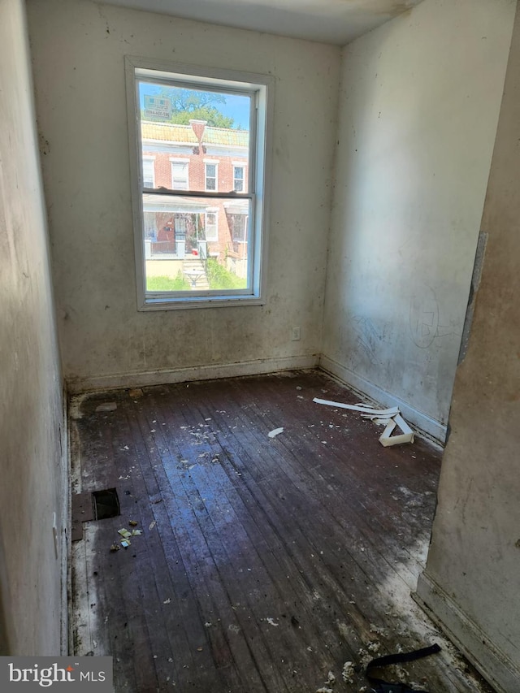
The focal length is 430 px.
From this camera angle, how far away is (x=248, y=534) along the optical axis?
2.05 m

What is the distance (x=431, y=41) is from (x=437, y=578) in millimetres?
3096

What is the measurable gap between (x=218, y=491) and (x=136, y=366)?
1.72 m

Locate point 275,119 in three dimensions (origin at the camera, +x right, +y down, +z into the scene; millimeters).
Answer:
(126, -1907, 3613)

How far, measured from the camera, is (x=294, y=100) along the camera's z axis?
3.64m

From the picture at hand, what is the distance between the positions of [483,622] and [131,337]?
3044 millimetres

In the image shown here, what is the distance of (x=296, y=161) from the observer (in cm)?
379

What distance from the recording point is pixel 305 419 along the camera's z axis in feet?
10.7

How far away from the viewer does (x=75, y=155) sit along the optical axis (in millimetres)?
3158

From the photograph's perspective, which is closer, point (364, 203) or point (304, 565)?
point (304, 565)

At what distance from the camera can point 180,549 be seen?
6.38 feet

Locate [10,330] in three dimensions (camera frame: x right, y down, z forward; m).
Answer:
(-0.57, -0.04, 0.99)

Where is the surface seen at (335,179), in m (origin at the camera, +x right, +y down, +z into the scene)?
(0.69, -1.52, 3.94)

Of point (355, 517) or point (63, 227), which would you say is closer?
point (355, 517)

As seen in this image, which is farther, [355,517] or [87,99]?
[87,99]

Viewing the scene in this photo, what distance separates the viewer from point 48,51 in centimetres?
294

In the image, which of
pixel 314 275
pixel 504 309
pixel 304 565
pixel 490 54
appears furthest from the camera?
pixel 314 275

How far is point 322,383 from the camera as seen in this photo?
397cm

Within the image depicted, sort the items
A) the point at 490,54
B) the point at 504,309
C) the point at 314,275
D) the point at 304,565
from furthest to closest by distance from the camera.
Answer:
1. the point at 314,275
2. the point at 490,54
3. the point at 304,565
4. the point at 504,309

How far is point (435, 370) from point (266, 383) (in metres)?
1.51

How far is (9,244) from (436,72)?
112 inches

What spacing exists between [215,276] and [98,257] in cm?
100

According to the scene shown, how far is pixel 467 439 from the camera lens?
1.44 meters
